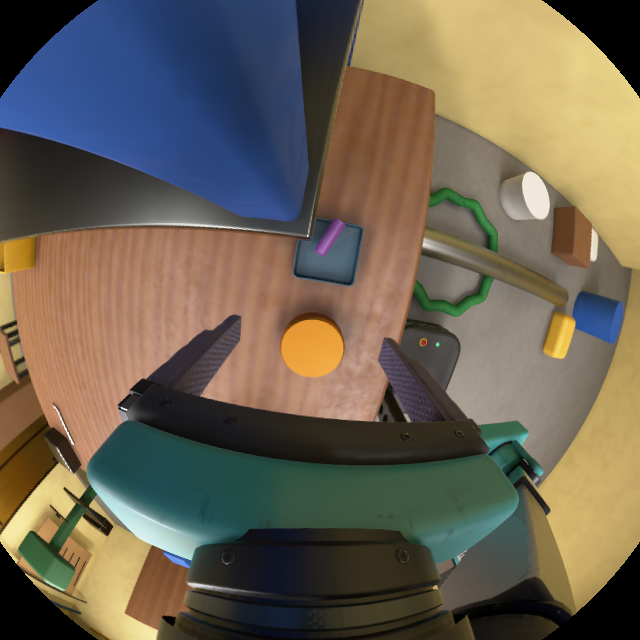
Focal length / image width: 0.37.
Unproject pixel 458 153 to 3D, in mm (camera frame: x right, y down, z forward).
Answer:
(953, -1145, 1129)

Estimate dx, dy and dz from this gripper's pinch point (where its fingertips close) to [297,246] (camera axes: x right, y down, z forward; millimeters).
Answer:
(-38, -166, 250)

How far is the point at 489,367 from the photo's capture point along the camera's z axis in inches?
61.38

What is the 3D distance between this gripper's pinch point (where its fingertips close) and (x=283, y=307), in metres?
0.329

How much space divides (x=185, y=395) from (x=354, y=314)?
1.574ft

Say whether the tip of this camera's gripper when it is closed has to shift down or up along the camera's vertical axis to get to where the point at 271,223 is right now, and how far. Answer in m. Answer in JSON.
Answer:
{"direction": "up", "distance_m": 0.113}

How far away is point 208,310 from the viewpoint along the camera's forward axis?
522 millimetres

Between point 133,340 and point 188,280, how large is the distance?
0.931 ft

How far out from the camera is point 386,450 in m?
0.063

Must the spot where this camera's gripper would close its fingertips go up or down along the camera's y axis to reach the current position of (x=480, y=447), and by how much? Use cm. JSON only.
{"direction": "down", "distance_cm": 3.0}

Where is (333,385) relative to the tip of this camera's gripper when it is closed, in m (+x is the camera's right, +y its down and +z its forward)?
(0.042, 0.149, 0.372)

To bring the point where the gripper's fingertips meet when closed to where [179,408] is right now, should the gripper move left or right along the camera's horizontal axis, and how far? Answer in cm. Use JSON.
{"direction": "left", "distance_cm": 3.8}

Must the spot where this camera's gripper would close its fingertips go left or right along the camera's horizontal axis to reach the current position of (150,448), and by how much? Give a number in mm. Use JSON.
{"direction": "left", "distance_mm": 37}

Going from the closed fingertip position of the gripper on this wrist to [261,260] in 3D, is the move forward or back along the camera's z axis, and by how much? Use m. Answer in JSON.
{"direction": "forward", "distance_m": 0.288}

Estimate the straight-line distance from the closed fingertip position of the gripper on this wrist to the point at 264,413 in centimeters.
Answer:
13.6

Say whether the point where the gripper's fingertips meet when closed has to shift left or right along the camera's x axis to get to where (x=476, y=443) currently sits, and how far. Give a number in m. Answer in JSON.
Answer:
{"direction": "right", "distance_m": 0.066}

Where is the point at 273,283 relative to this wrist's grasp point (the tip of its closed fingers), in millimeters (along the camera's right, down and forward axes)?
(-96, -98, 302)

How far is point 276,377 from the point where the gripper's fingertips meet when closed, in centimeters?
39.9

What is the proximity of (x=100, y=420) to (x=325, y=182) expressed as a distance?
123.5cm

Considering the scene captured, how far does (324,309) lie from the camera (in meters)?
0.527
